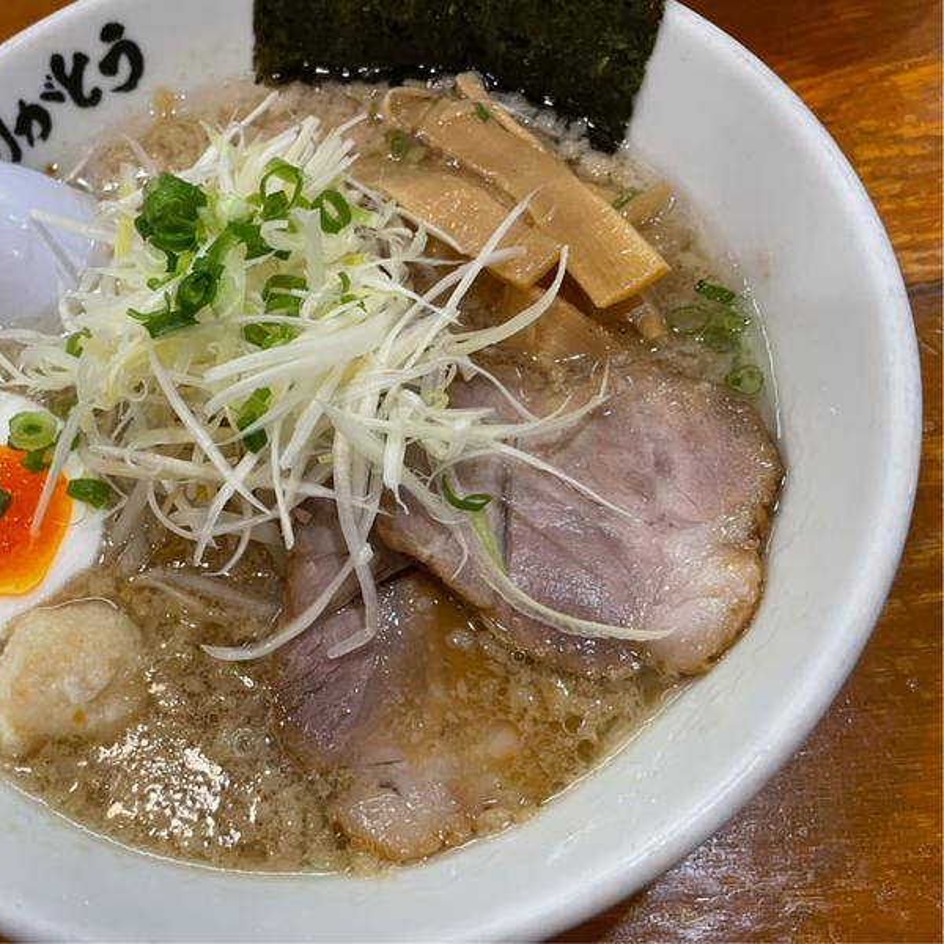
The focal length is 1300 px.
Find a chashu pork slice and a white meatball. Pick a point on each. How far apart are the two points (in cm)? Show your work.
Chashu pork slice: at (625, 549), depth ≈ 23.6 cm
White meatball: at (65, 677), depth ≈ 23.9 cm
Offset across the image ≈ 10.5 cm
Depth offset = 23.9 - 23.6 = 0.3 cm
Total distance = √(offset across the image² + depth offset²) = √(10.5² + 0.3²) = 10.5 cm
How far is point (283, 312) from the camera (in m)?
0.233
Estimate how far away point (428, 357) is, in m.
0.236
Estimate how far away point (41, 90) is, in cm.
28.1
